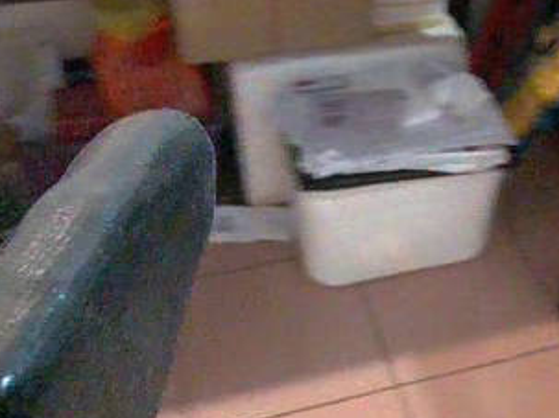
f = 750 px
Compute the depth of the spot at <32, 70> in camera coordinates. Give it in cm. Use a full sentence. From where the picture was taken, the spot at <32, 70> is about 122.5 centimeters away.
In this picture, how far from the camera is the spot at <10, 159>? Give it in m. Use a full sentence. The estimated depth of the spot at <10, 159> from the camera is 1.191 meters.
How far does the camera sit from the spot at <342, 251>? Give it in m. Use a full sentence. From the viewpoint of this photo, the spot at <342, 251> is 1.120 meters away.
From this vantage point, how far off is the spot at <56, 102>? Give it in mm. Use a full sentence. Looking through the camera, the spot at <56, 102> is about 1190 millimeters away.
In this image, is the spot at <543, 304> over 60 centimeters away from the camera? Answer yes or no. yes
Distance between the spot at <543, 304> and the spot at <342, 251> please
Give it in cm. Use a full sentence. distance from the spot at <543, 304> to the spot at <342, 251> is roughly 31.1 centimeters
